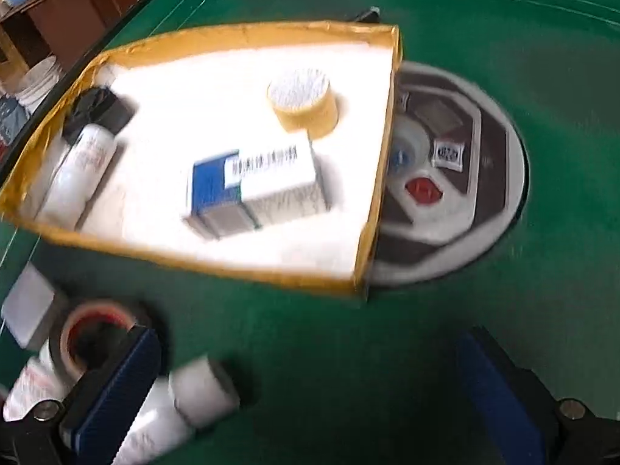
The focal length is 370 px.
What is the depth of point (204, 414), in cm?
14.5
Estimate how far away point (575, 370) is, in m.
0.143
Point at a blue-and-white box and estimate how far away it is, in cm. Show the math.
Pixel: (255, 188)
Opposite edges: (186, 204), (317, 169)
Span in the image = √((317 − 186)² + (204 − 169)²) = 136 px
True span ≈ 7.1 cm
Distance from the camera = focal length × true span ÷ span in the image = 370 × 7.1 ÷ 136 = 19.3 cm
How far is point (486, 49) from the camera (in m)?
0.280
